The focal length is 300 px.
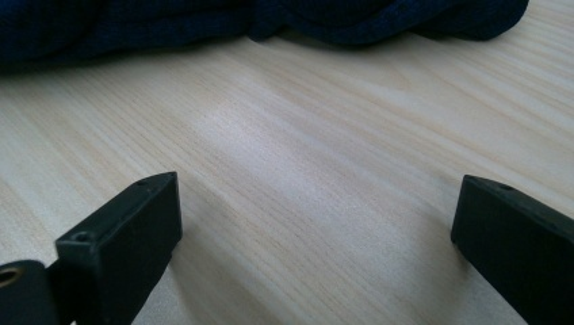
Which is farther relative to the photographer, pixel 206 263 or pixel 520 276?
pixel 206 263

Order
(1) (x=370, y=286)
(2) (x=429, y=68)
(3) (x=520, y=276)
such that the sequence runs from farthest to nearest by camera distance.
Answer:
(2) (x=429, y=68)
(1) (x=370, y=286)
(3) (x=520, y=276)

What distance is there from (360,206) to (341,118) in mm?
38

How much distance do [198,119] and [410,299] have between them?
0.334 ft

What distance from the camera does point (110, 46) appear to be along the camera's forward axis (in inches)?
5.33

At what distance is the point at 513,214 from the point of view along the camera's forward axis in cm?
6.5

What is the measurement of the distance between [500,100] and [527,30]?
0.169 ft

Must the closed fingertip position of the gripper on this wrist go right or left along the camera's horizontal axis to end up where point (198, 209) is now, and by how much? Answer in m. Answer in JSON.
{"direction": "left", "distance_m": 0.040}

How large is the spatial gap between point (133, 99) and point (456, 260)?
140mm

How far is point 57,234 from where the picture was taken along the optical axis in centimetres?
10.1

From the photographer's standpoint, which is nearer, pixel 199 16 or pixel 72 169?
pixel 72 169

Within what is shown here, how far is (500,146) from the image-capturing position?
0.117 meters

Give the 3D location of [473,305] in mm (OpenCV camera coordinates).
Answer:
(58, 45, 91)

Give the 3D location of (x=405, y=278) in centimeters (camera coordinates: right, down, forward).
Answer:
(3.8, 3.8, 9.5)

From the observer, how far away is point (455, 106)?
0.412 ft

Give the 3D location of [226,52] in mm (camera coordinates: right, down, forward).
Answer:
(-28, -52, 140)

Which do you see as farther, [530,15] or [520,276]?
[530,15]

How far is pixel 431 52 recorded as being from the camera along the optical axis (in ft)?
0.459

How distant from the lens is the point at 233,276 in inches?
3.75

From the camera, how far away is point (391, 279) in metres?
0.094

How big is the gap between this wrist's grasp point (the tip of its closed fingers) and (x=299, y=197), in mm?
9

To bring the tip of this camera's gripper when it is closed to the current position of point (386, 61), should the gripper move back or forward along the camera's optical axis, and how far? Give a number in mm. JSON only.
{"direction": "forward", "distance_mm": 25}

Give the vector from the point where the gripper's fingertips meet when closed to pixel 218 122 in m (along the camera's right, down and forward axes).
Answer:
(-0.037, -0.023, 0.009)

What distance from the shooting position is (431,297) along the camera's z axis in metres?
0.092

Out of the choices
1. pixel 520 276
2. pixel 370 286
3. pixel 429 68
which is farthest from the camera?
pixel 429 68

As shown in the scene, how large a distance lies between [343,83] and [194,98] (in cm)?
6.6

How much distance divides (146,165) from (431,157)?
0.110 meters
